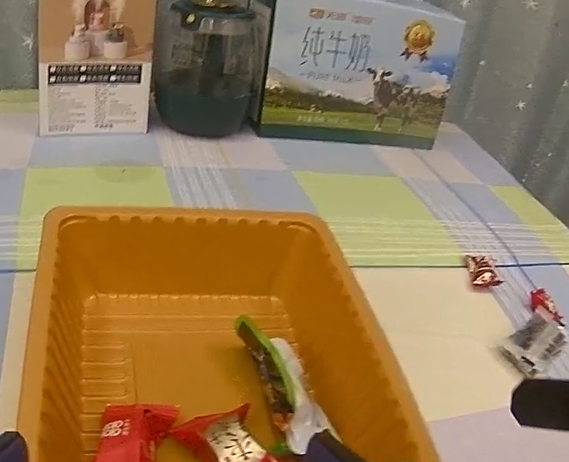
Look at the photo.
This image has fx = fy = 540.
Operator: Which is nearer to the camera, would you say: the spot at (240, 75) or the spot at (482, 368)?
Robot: spot at (482, 368)
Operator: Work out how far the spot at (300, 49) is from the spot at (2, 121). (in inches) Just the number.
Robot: 15.3
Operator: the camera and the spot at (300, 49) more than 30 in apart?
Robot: No
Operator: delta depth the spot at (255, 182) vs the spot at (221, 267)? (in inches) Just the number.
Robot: 7.0
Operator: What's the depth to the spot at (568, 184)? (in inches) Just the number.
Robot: 49.7
